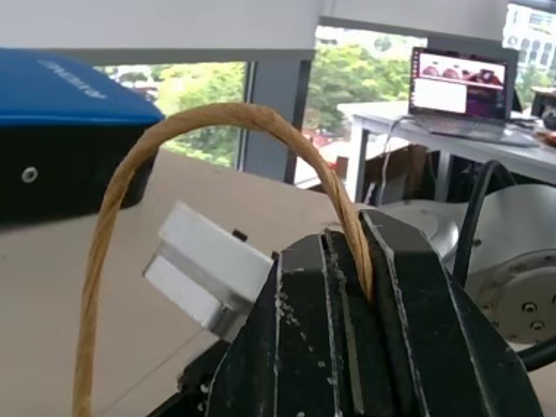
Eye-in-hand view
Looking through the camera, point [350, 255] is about 8.0 cm away.
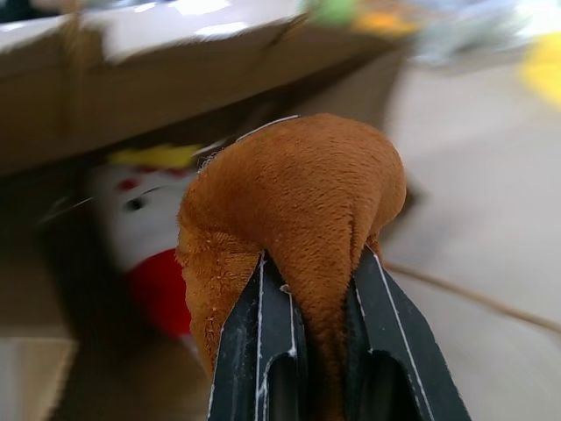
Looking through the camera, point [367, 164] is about 8.2 cm away.
